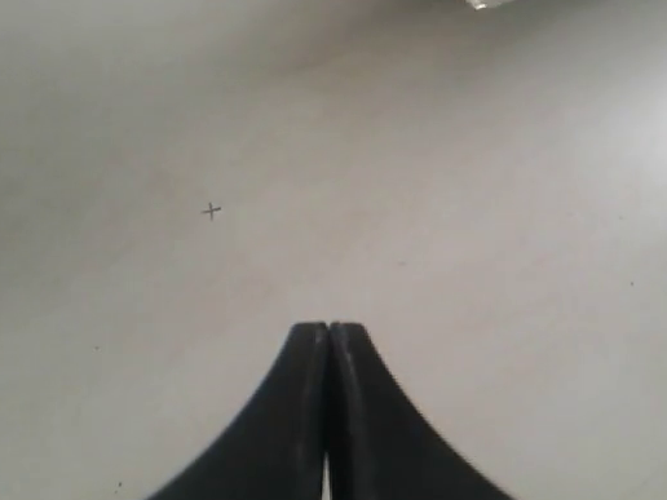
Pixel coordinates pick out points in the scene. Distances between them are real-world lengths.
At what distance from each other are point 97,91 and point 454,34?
0.672ft

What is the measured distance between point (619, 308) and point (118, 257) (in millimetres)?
263

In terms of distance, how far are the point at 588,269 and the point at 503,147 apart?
3.19 inches

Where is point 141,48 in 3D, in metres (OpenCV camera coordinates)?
(-0.103, -0.108, 0.334)

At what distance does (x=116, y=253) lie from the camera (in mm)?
309

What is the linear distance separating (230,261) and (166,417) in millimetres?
77

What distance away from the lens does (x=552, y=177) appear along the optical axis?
362mm

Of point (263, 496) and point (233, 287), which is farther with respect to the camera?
point (233, 287)

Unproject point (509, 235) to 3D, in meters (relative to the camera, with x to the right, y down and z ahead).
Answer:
(0.096, -0.008, 0.349)

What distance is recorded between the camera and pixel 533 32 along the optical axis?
0.381 meters

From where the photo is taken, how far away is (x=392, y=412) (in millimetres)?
87

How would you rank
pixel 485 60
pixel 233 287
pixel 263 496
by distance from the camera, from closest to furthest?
pixel 263 496, pixel 233 287, pixel 485 60

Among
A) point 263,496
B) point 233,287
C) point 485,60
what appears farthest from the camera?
point 485,60

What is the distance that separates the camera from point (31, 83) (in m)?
0.319

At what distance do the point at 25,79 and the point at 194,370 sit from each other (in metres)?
0.170

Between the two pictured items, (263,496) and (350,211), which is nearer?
(263,496)

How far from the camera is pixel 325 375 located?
3.86 inches

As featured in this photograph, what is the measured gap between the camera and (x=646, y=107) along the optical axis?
1.259 ft

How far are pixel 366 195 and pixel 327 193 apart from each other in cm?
2.1

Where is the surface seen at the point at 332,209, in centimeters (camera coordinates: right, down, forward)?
(0.0, -2.1, 33.4)

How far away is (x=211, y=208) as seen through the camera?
32.2 centimetres

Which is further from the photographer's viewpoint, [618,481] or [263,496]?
[618,481]

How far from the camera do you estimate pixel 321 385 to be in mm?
95
